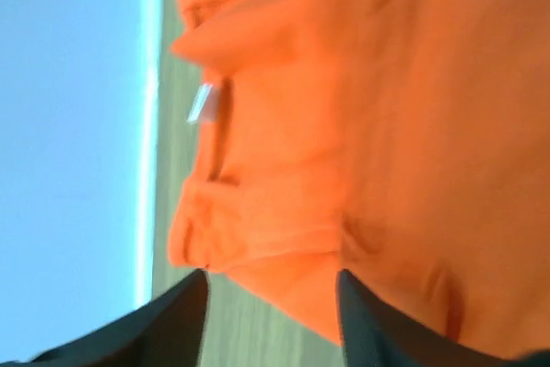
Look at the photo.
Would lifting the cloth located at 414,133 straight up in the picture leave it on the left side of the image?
no
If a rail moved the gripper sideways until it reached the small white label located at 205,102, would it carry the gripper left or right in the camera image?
left
